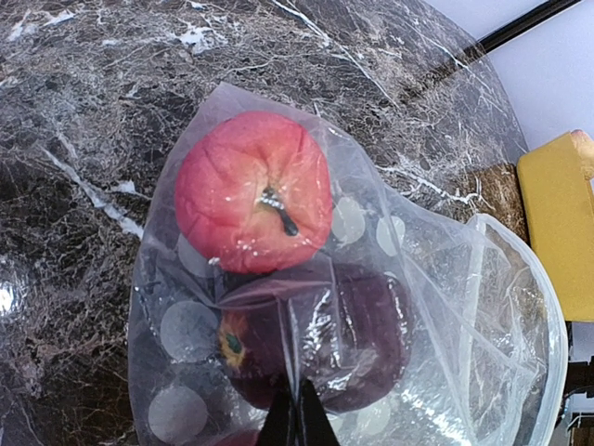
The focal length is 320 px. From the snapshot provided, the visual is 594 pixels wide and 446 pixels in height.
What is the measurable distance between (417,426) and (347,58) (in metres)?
0.308

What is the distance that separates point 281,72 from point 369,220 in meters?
0.121

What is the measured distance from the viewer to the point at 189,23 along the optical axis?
0.177 metres

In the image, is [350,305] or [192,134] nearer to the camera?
[350,305]

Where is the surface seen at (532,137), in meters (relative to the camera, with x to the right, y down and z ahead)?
(0.583, -0.207, 0.589)

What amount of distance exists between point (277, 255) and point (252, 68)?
0.144 m

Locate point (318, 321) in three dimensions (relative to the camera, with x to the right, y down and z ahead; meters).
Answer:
(0.009, 0.030, 0.096)

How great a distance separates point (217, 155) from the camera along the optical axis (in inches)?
4.15

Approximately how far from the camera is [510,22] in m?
0.548

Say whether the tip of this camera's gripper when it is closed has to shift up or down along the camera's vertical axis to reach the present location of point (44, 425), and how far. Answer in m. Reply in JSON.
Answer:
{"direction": "down", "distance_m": 0.034}

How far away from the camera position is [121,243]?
0.432 feet

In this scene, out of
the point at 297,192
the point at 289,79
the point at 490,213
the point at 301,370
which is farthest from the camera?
the point at 490,213

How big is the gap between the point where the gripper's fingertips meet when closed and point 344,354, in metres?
0.020

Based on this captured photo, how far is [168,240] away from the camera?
0.142m

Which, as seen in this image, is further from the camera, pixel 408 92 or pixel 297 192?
pixel 408 92

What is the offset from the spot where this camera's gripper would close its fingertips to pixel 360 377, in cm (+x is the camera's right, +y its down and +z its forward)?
(2.2, -0.3, 0.4)

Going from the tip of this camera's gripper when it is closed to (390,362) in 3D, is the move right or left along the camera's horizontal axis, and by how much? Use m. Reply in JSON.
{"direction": "right", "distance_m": 0.034}

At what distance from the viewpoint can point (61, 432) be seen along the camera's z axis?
94 mm

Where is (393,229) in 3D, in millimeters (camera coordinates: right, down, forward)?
(77, 4, 226)

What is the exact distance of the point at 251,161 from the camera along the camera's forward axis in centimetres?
10.8

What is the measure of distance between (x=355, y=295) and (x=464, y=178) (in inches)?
11.02

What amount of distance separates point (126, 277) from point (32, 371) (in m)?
0.064

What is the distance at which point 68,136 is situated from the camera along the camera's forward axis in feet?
0.415

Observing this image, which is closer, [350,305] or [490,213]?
[350,305]

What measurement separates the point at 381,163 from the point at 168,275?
178 mm

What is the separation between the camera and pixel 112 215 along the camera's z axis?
132mm

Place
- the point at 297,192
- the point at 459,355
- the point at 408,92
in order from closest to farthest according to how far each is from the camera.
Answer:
1. the point at 297,192
2. the point at 459,355
3. the point at 408,92
